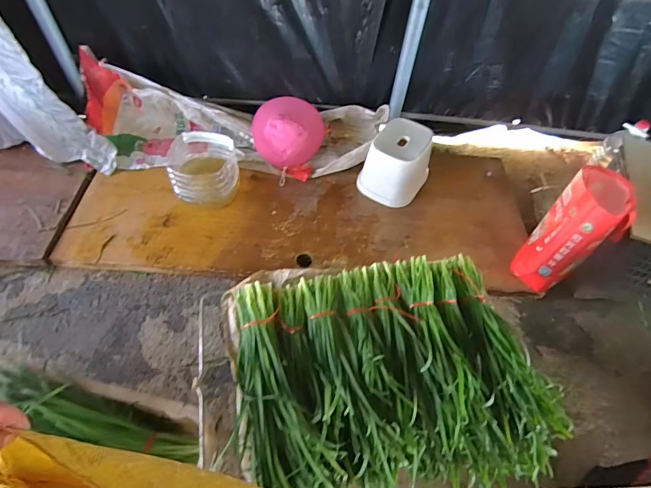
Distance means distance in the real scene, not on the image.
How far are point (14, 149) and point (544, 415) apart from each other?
2.153 m

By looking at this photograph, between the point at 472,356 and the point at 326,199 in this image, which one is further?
the point at 326,199

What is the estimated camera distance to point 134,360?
1.244 meters

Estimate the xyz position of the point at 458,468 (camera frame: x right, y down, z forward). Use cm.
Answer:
(27.0, 45.7, 78.0)

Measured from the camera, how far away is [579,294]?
4.677ft

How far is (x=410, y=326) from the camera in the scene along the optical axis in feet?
2.950

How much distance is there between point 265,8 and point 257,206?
0.728m

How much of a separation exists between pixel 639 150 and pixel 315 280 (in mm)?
1306

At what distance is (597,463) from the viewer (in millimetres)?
1103

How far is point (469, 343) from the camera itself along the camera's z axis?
0.892m

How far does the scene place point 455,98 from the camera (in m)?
1.687

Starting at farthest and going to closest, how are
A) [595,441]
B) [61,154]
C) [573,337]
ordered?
1. [61,154]
2. [573,337]
3. [595,441]

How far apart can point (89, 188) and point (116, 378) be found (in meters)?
0.811

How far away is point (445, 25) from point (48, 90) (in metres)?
1.573

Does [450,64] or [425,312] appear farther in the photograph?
[450,64]

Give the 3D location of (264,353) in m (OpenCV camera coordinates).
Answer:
(-0.137, 0.246, 0.858)

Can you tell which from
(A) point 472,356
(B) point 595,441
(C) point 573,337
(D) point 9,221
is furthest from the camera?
(D) point 9,221

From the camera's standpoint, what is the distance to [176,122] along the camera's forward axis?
1.759 m

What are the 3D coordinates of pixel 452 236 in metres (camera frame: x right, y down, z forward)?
(0.509, -0.030, 1.539)

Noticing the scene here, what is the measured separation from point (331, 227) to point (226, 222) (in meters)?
0.414

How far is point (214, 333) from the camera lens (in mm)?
1323

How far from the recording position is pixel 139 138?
1.781 metres
